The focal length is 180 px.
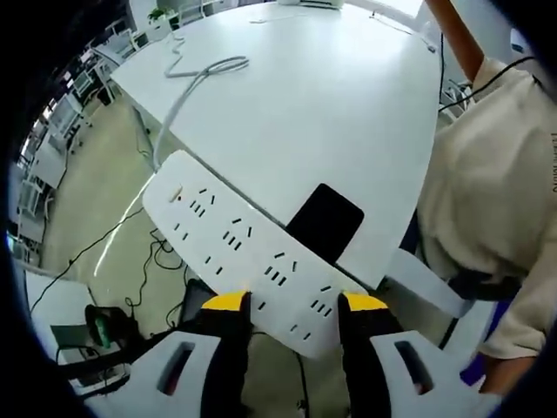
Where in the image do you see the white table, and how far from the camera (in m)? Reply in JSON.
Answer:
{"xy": [331, 104], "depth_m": 0.202}

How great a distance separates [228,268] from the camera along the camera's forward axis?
127 millimetres

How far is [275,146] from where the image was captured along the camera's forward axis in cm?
17.6

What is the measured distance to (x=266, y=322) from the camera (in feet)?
0.38

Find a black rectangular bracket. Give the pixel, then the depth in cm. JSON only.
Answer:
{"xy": [325, 221], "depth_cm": 15.3}

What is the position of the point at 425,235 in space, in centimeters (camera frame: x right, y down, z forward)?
(24.9, 4.9, 27.2)

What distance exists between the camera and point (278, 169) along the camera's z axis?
168 millimetres

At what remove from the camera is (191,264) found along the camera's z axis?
0.420 feet

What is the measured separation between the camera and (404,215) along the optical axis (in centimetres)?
16.0

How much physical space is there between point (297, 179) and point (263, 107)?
0.11 metres

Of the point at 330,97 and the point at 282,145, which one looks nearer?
the point at 282,145

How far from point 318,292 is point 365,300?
0.142 ft

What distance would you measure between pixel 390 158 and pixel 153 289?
121.2cm

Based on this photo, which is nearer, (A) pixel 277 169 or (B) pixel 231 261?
(B) pixel 231 261

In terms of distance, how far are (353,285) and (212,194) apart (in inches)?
5.27

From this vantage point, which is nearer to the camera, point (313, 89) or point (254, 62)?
point (313, 89)

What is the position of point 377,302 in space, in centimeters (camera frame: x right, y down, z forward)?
(4.7, 5.1, 8.3)

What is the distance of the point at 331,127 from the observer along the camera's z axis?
0.19 metres

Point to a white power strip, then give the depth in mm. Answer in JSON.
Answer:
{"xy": [228, 237], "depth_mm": 133}

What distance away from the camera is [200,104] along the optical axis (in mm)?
197
